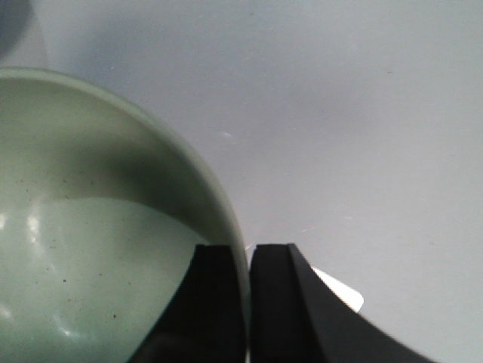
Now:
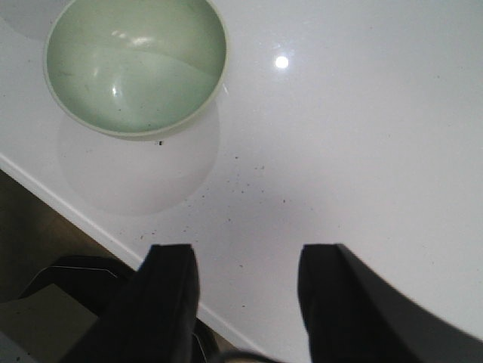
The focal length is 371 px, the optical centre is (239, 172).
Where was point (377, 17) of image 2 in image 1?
[399, 51]
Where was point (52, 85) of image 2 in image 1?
out of view
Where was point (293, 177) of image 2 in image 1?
hidden
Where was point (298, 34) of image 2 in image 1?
[279, 104]
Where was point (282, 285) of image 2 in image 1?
out of view
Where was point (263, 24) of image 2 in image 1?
[227, 98]
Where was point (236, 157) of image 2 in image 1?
hidden
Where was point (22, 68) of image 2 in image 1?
out of view
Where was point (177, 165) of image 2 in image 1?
hidden
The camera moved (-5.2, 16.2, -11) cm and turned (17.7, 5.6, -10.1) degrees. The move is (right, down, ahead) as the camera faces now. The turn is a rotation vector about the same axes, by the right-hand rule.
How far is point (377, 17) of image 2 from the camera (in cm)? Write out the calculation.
In image 1: (399, 51)
Lens distortion: small
Without the rotation = (399, 51) rotated by (-17.7, -5.6, 10.1) degrees = (360, 196)
Disparity in y = 196 - 17 = 179 px
Pixels from centre = 196 - 172 = 24 px
Depth = (focal length × move down - pixels from centre × move ahead) / disparity = (371 × 16.2 - 24 × (-11)) / 179 = (6010.2 - (-264)) / 179 = 6274.2 / 179 = 35.1 cm
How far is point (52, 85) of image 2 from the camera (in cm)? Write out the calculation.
In image 1: out of view, so can't triangulate
Depth ≈ 25.6 cm
